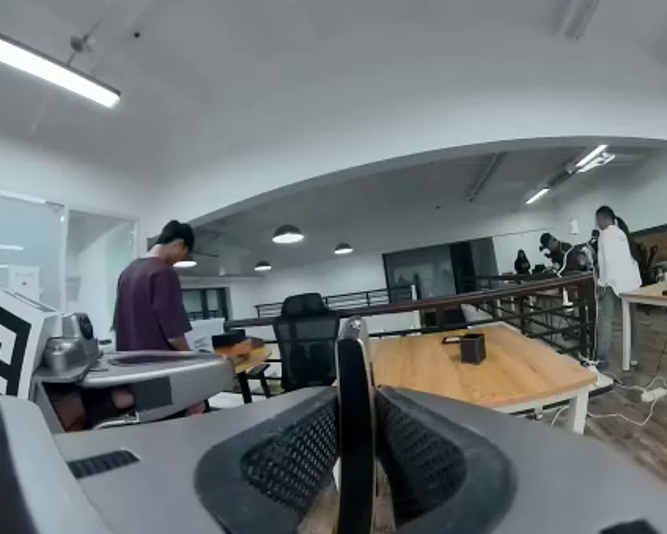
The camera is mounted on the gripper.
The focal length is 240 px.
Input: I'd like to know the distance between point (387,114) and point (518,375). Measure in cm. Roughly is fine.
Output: Close to 224 cm.
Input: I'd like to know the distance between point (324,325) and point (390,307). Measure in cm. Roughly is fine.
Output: Close to 56 cm.
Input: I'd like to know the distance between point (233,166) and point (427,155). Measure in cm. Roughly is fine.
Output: Close to 205 cm.
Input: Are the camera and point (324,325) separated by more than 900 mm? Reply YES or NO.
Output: YES
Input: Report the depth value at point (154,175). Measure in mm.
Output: 3009 mm, roughly.
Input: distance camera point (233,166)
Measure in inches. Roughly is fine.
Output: Maybe 98 in.
